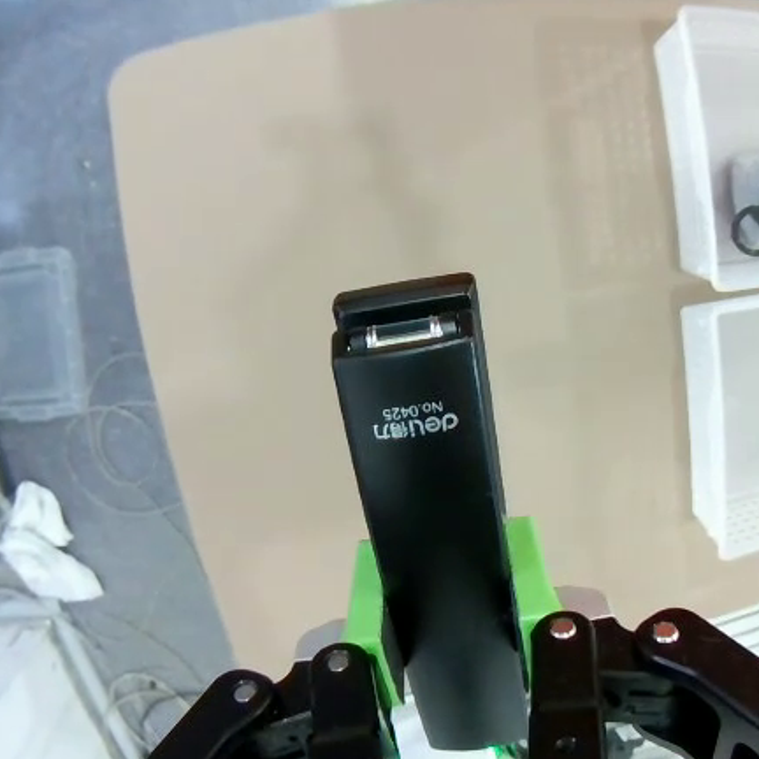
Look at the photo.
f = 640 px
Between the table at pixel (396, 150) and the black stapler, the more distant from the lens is the table.
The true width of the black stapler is 0.026 m.
